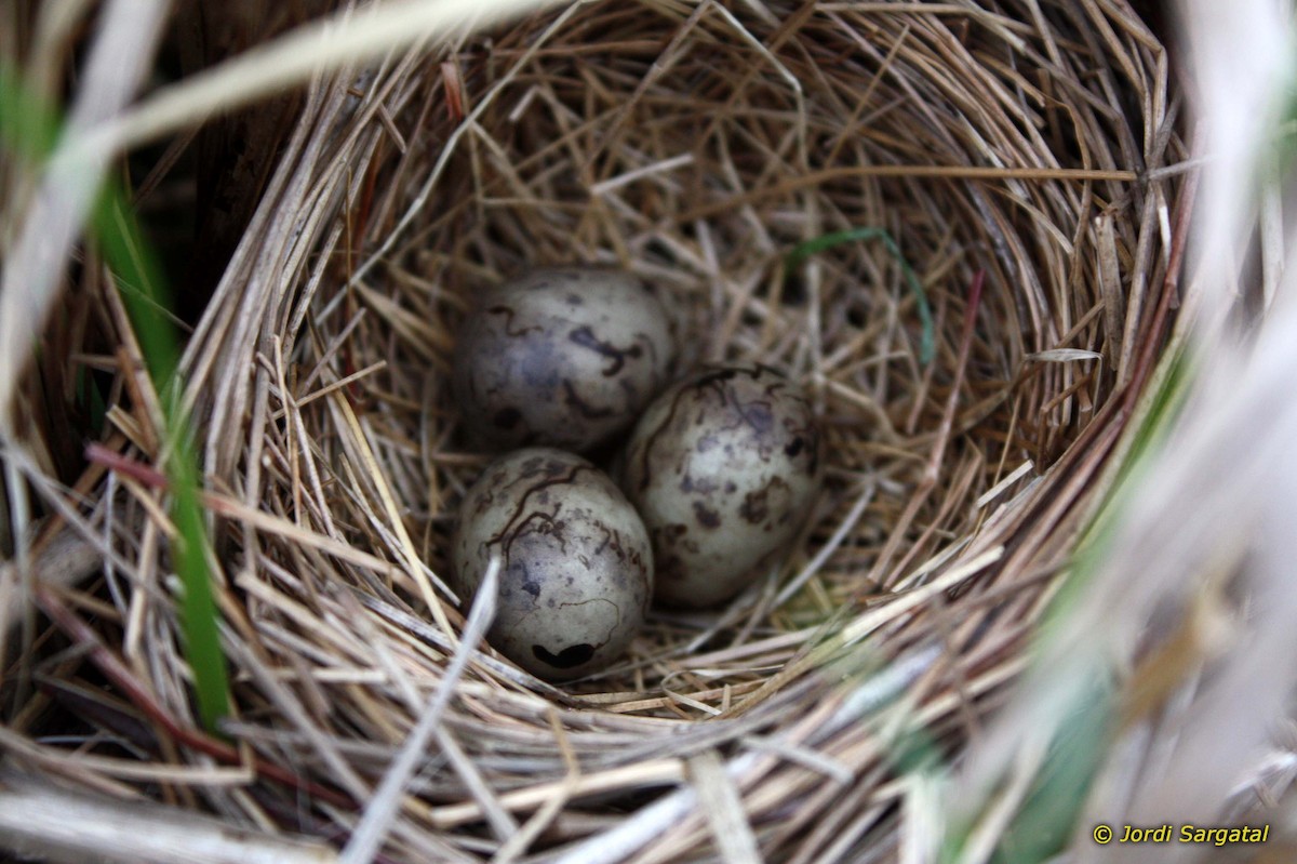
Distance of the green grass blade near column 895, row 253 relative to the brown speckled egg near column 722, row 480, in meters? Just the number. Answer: 0.027
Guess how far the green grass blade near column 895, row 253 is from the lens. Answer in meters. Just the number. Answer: 0.121
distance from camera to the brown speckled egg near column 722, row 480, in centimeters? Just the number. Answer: 11.2
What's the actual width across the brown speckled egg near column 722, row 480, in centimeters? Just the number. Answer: 1.6
